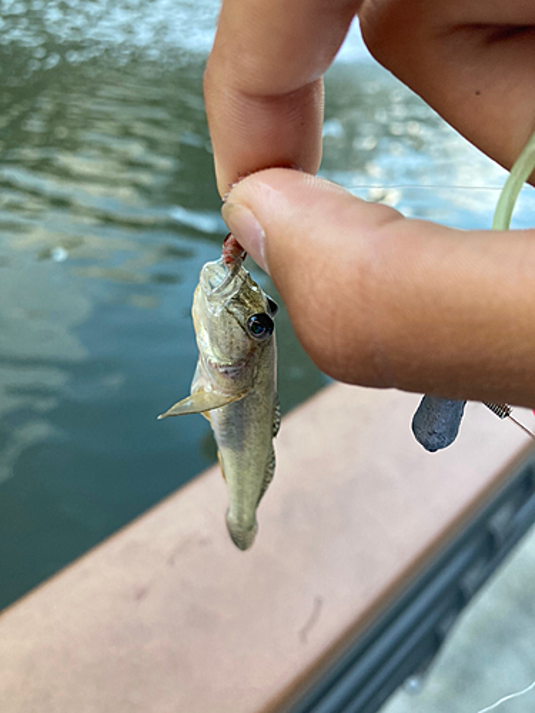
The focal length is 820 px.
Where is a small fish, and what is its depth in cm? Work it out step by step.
Pixel: (236, 384)
Edge pixels: (227, 238), (247, 546)
Size in the image = sqrt((247 - 227)**2 + (546 - 238)**2) = 309 px
Actual size ~ 3.8 cm
Depth = focal length * actual size / size in the image = 820 * 3.8 / 309 = 10.1 cm
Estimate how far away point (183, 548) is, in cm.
12.3
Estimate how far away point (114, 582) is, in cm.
11.7
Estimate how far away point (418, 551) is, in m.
0.13
